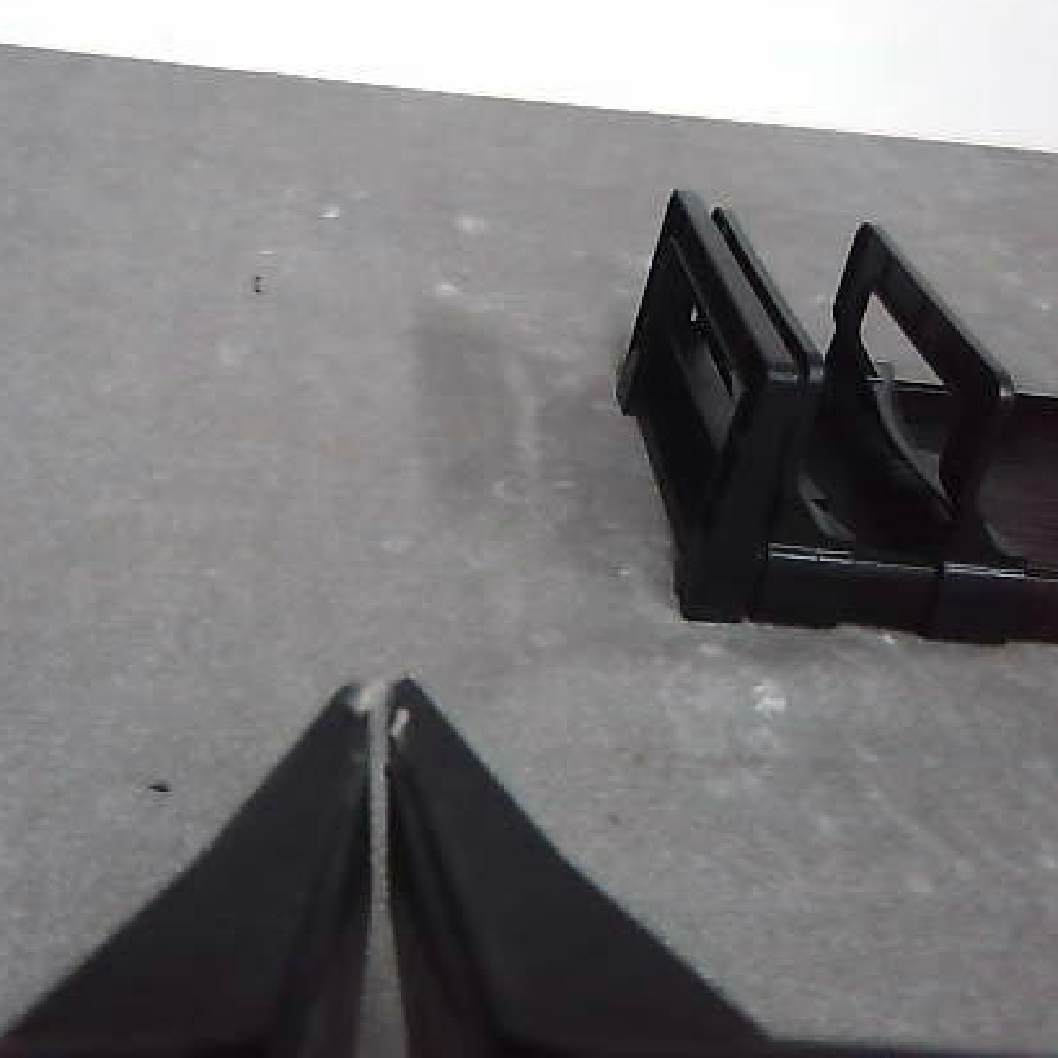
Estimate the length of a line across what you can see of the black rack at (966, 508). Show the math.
True size: about 9.9 cm
Opposite edges: (894, 626), (920, 278)
Apparent size = sqrt((920 - 894)^2 + (626 - 278)^2) = 349 px
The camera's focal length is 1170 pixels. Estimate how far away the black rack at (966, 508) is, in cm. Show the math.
Depth = focal length * true size / apparent size = 1170 * 9.9 / 349 = 33.2 cm
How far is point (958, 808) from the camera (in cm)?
27.6
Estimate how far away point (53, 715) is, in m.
0.270
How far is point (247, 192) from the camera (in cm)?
54.5
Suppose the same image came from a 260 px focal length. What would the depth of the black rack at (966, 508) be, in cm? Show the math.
Depth = focal length * true size / apparent size = 260 * 9.9 / 349 = 7.4 cm
